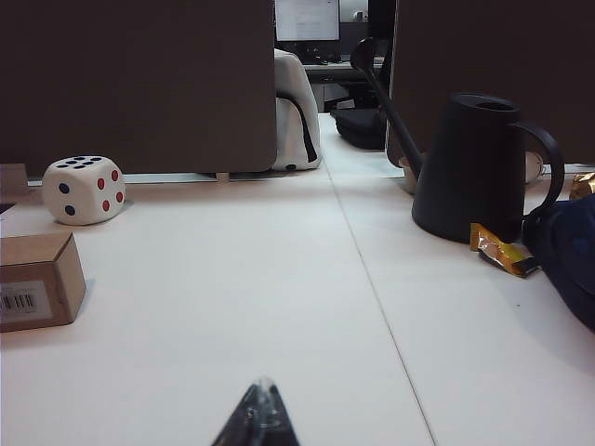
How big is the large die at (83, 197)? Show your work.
Actual size ≈ 10.1 cm
Edges: (83, 156), (83, 224)
Size in pixels = 224 − 156 = 68 px
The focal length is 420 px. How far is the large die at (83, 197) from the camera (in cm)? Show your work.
Depth = focal length × actual size ÷ size in pixels = 420 × 10.1 ÷ 68 = 62.4 cm
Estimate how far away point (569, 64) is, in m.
0.732
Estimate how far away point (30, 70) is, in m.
0.674
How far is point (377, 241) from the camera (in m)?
0.558
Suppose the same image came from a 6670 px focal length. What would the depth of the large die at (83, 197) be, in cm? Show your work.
Depth = focal length × actual size ÷ size in pixels = 6670 × 10.1 ÷ 68 = 990.7 cm
